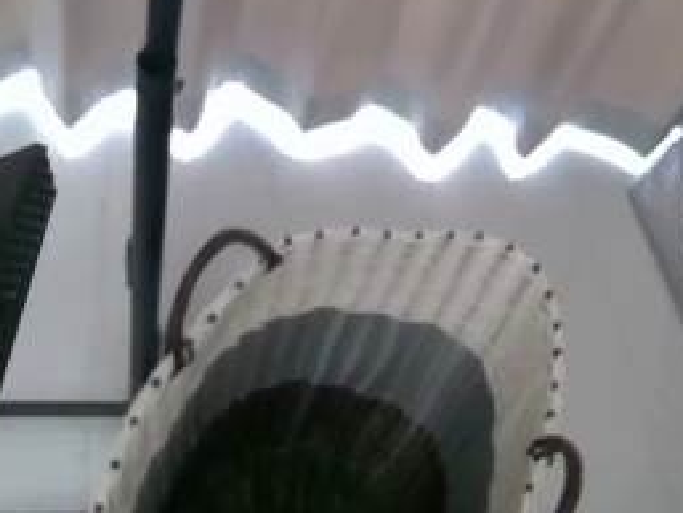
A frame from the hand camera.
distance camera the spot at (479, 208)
1.5 m

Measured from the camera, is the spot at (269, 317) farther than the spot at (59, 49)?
No

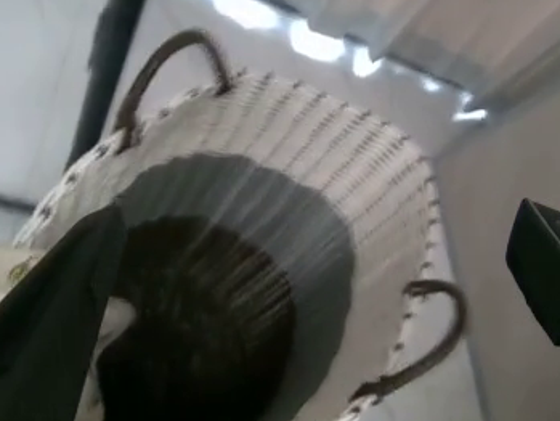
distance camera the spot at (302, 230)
0.8 m

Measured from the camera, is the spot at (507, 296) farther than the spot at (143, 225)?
Yes

